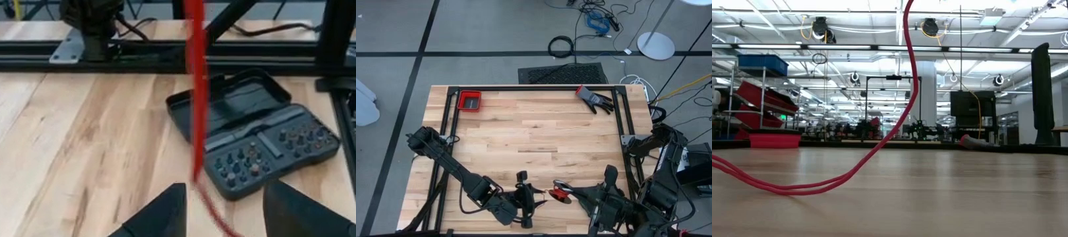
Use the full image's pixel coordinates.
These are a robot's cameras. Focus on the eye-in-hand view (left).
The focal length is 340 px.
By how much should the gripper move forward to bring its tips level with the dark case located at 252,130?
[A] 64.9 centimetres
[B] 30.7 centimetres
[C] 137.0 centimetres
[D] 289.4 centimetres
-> B
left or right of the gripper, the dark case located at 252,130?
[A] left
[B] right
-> B
